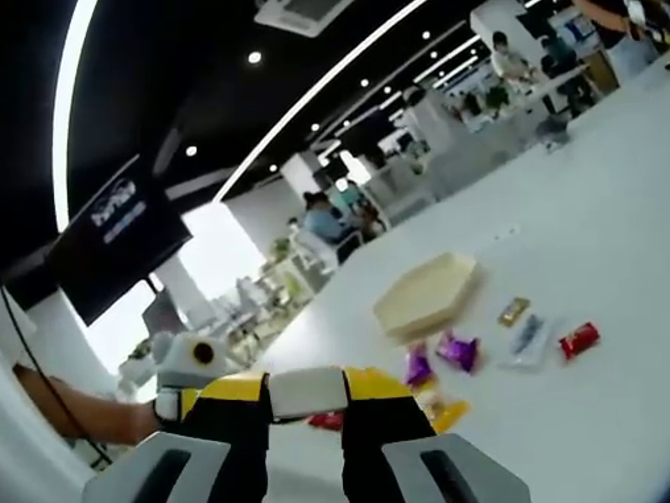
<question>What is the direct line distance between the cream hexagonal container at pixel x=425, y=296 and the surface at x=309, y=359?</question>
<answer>~27.9 cm.</answer>
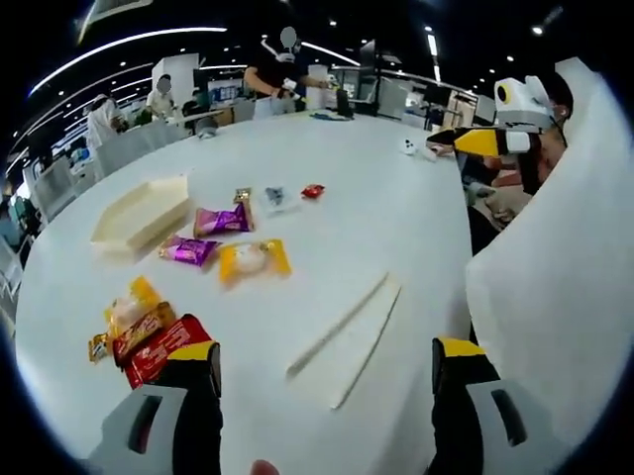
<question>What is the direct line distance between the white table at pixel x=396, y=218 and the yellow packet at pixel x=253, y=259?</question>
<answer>~21.3 cm.</answer>
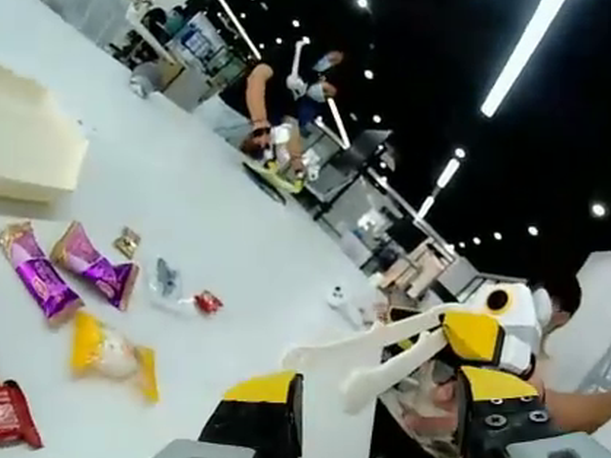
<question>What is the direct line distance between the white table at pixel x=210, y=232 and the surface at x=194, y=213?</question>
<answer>~4.6 cm.</answer>
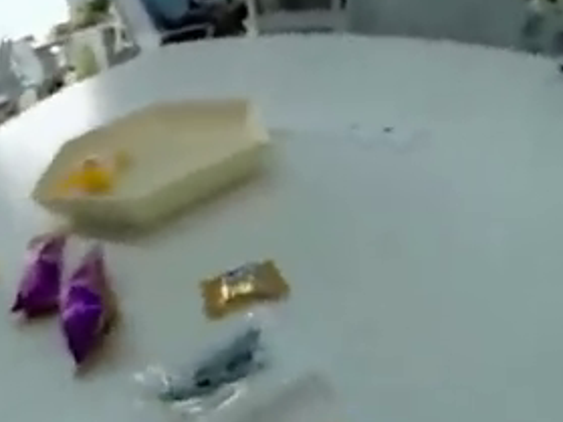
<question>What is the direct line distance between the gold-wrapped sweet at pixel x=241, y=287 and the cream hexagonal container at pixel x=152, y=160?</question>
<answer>~20.6 cm.</answer>
